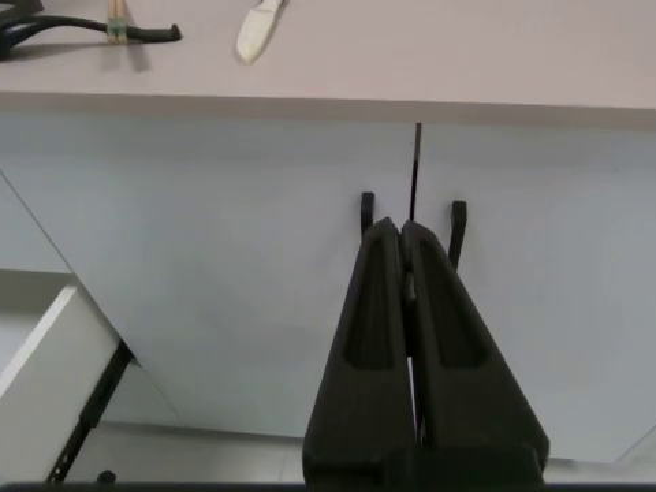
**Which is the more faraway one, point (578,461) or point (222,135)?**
Point (578,461)

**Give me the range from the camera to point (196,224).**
About 45 centimeters

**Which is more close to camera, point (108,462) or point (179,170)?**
Point (179,170)

